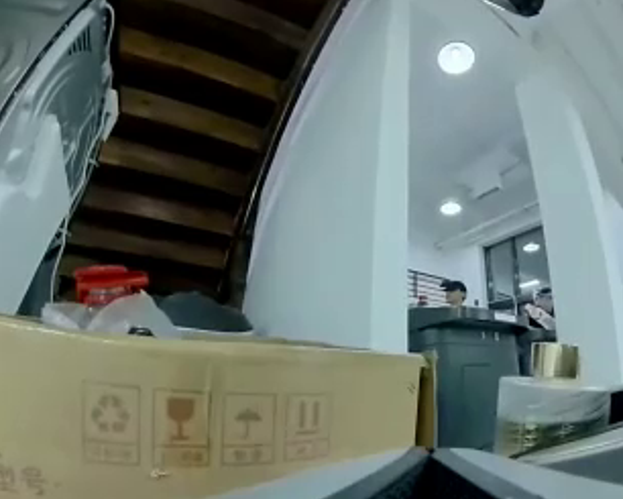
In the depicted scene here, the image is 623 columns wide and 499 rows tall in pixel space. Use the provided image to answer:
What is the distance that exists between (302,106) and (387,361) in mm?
1948

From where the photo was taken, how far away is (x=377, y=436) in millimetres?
314

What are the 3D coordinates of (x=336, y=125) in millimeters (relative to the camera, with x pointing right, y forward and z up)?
(79, 1166, 470)

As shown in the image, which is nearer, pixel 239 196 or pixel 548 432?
pixel 548 432

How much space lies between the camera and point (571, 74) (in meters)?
1.370

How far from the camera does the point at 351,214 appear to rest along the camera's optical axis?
32.06 inches

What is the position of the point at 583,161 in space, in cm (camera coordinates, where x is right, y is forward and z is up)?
(107.2, 93.8, 42.4)

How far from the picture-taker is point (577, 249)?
2.873 ft

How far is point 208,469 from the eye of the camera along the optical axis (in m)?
0.245

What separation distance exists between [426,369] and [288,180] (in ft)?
5.118

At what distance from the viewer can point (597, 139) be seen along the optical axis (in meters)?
1.615

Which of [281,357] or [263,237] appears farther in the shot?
[263,237]

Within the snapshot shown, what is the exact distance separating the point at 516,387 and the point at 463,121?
522.7cm

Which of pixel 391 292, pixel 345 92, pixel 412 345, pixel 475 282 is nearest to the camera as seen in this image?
pixel 391 292

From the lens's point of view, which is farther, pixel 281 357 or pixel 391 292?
pixel 391 292

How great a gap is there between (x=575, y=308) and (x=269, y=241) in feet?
5.211

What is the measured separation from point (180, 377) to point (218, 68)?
5.298 ft

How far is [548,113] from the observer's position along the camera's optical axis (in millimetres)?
1143

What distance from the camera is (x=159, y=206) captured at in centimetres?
190.0

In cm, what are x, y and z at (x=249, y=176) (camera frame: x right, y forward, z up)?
(-35.9, 184.3, 41.6)

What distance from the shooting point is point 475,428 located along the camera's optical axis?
677 millimetres

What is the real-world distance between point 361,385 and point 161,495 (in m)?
0.226

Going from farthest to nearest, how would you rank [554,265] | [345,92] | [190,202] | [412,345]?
[190,202] → [345,92] → [554,265] → [412,345]
